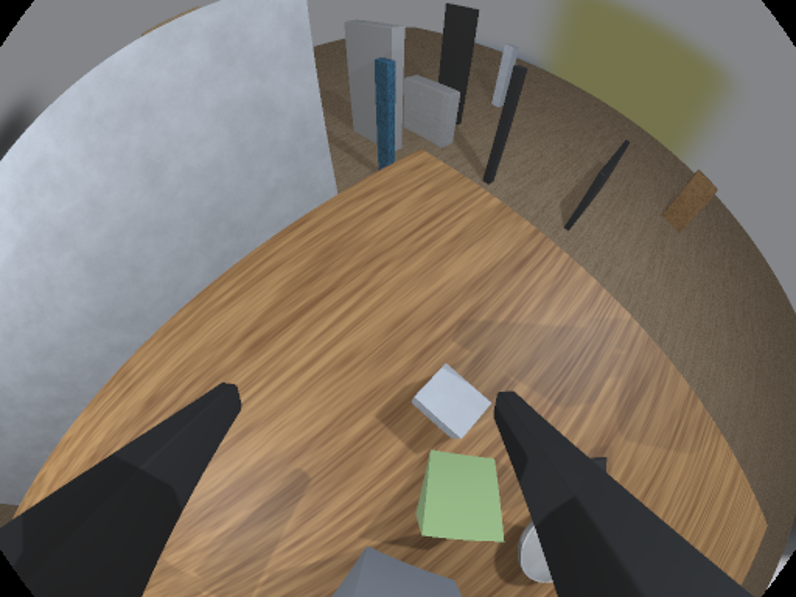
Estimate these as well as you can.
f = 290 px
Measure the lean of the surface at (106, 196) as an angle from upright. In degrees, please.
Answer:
0 deg
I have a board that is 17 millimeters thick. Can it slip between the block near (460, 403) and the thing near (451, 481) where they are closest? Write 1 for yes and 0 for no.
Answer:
0
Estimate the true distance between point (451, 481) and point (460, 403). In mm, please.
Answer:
51 millimeters
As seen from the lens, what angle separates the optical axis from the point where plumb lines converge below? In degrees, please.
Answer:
27 deg
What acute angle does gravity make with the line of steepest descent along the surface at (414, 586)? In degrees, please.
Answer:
0 deg
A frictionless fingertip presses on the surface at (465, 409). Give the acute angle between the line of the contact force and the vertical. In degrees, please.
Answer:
0 deg
